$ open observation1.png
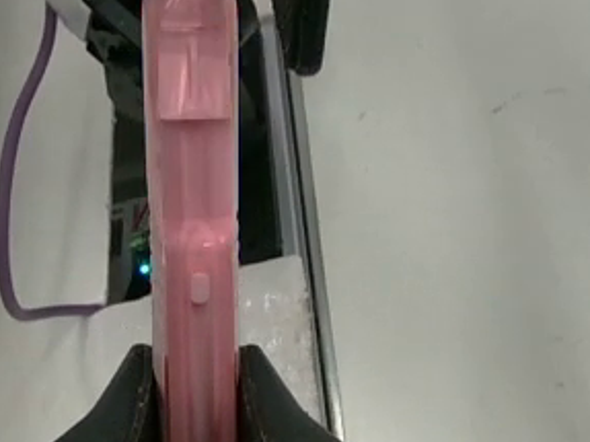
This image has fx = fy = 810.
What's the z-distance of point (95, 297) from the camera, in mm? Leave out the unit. 498
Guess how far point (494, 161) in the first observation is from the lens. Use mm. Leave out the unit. 475
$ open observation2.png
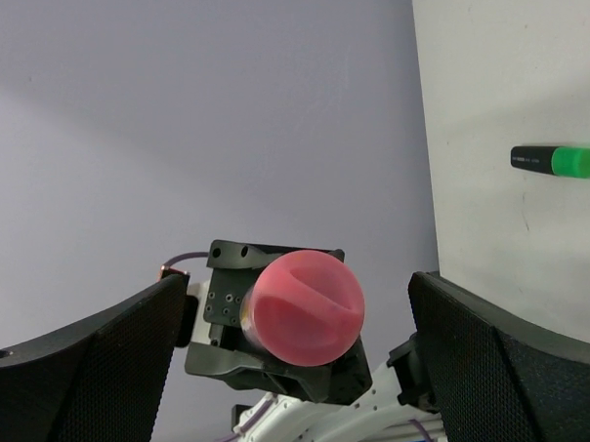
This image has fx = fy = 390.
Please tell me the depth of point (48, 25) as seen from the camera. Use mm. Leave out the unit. 681
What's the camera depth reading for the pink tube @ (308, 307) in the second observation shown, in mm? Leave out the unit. 134
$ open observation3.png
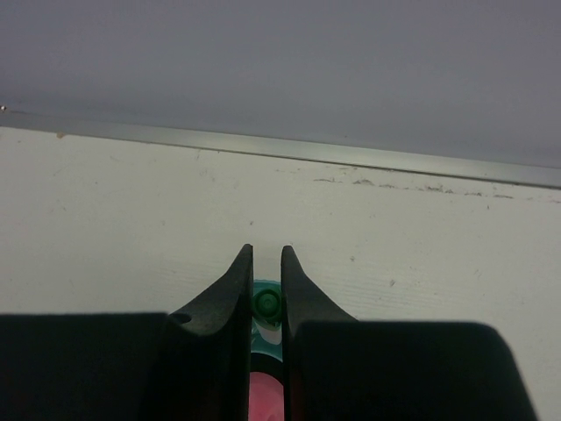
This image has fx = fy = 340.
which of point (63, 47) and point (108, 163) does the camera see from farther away point (108, 163)
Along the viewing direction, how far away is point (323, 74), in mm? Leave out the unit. 277
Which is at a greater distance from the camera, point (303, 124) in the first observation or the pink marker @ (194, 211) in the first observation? point (303, 124) in the first observation
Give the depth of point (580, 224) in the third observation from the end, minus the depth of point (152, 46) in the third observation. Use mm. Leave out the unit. 171
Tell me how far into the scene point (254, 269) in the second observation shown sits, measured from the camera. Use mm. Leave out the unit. 257
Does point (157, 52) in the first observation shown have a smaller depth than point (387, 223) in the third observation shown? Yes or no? yes
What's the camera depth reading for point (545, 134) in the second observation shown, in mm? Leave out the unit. 376
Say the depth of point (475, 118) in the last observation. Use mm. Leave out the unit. 306
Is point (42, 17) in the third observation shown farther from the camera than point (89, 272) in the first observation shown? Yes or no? no
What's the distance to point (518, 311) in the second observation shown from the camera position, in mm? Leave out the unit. 459
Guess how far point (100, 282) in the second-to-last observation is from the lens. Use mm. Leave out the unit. 719
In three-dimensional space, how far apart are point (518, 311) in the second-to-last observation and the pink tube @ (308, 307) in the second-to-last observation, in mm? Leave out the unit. 429
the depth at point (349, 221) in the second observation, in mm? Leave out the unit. 735
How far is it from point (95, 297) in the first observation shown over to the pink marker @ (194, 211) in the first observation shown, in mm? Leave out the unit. 407
